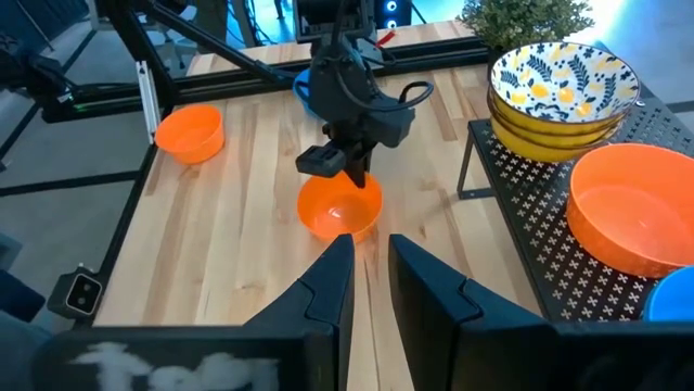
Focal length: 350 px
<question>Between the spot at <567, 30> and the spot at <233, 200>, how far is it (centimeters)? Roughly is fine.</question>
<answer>Roughly 57 cm</answer>
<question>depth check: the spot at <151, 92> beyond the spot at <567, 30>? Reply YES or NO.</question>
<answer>YES</answer>
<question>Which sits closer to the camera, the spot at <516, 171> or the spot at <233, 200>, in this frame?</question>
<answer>The spot at <516, 171></answer>
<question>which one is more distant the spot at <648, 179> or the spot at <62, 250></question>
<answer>The spot at <62, 250></answer>
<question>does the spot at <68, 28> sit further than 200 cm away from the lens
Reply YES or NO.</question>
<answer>YES</answer>
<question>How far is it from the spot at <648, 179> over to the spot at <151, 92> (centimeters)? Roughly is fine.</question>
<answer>Roughly 74 cm</answer>
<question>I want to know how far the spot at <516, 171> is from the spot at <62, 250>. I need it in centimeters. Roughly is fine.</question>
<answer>Roughly 187 cm</answer>
